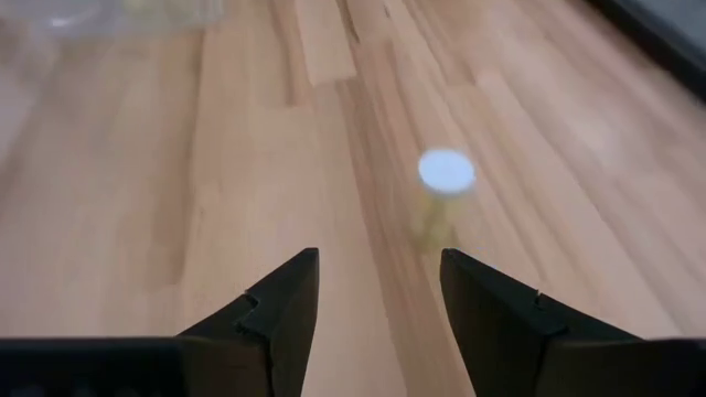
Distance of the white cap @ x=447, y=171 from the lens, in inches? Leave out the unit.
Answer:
6.5
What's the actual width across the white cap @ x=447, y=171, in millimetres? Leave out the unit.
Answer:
25
